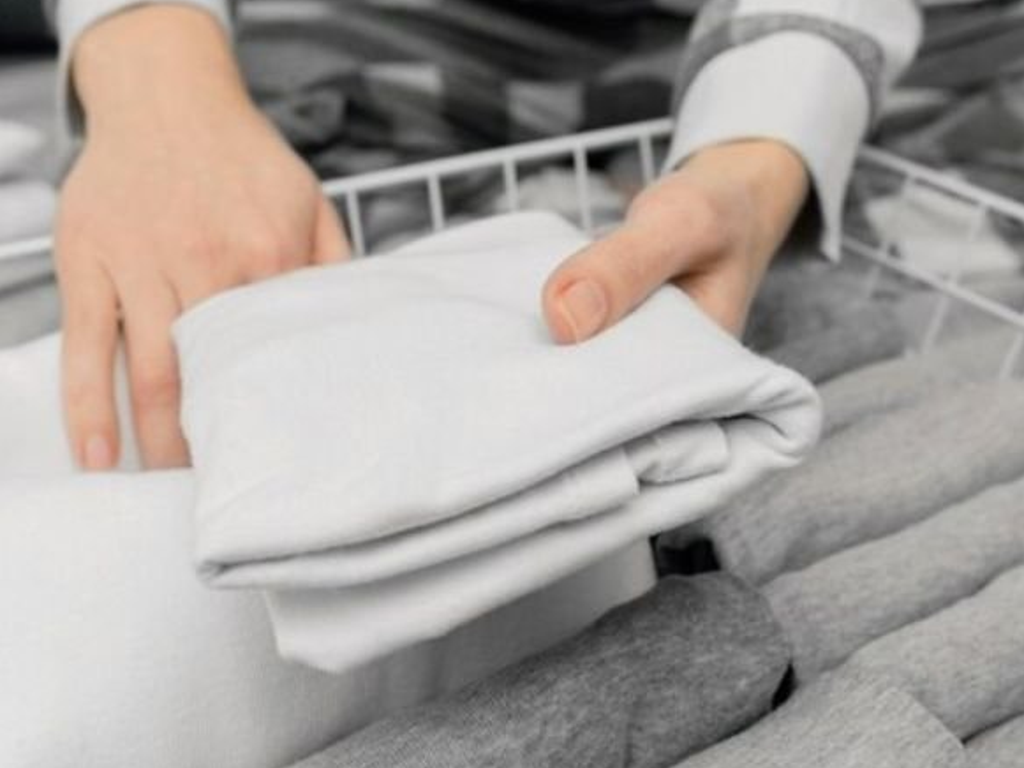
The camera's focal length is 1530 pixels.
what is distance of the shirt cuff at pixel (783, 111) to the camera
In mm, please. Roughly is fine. The shirt cuff at pixel (783, 111) appears at a camera distance of 652 millimetres.
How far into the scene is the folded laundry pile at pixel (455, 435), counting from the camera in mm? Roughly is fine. The folded laundry pile at pixel (455, 435) lies at roughly 407 millimetres from the camera.
